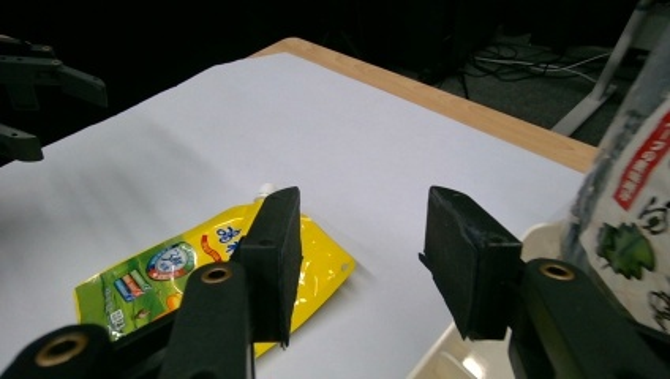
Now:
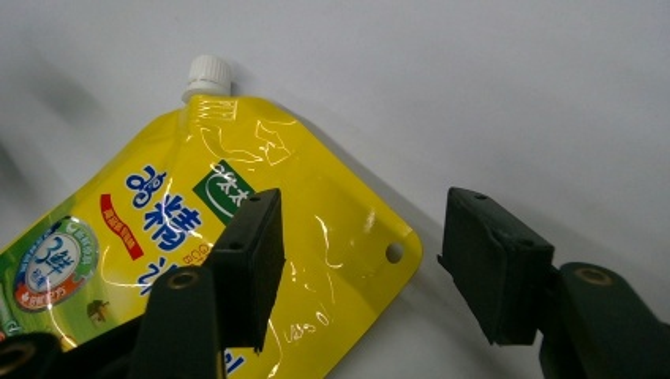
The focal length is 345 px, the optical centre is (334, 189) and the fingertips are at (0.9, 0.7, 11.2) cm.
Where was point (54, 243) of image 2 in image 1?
[174, 252]
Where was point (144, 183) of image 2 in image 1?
[226, 233]
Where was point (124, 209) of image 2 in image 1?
[213, 243]
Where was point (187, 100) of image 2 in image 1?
[255, 201]
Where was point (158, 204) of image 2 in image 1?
[235, 241]
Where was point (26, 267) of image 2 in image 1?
[154, 262]
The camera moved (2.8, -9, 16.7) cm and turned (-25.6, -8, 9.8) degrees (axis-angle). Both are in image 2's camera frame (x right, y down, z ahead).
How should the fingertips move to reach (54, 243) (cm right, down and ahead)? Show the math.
In image 1: (174, 252)
Lens distortion: small
With the camera's turn undone = (174, 252) rotated by (25.6, 8, -9.8) degrees = (228, 118)
Parallax in x = 228 - 54 = 174 px
Pixels from centre = 228 - 334 = -106 px
Depth = (focal length * move right - pixels from centre * move ahead) / parallax = (345 * 2.8 - (-106) * 16.7) / 174 = (966 - (-1770.2)) / 174 = 2736.2 / 174 = 15.7 cm
Right of the camera: about -12.9 cm
Down from the camera: about 2.5 cm
From the fingertips = (right, down, depth) - fingertips = (-12.9, 2.5, 15.7) - (0.9, 0.7, 11.2) = (-13.8, 1.8, 4.5) cm
If I closed now, would that point be between the fingertips? no
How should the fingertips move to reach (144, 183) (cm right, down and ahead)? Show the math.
In image 1: (226, 233)
Lens distortion: small
With the camera's turn undone = (226, 233) rotated by (25.6, 8, -9.8) degrees = (270, 91)
Parallax in x = 270 - 144 = 126 px
Pixels from centre = 270 - 334 = -64 px
Depth = (focal length * move right - pixels from centre * move ahead) / parallax = (345 * 2.8 - (-64) * 16.7) / 126 = (966 - (-1068.8)) / 126 = 2034.8 / 126 = 16.1 cm
Right of the camera = (x - centre x) * depth / focal length = (144 - 334) * 16.1 / 345 = -8.9 cm
Down from the camera = (y - centre y) * depth / focal length = (183 - 189) * 16.1 / 345 = -0.3 cm
From the fingertips = (right, down, depth) - fingertips = (-8.9, -0.3, 16.1) - (0.9, 0.7, 11.2) = (-9.8, -1.0, 4.9) cm
If I closed now, would that point be between the fingertips? no
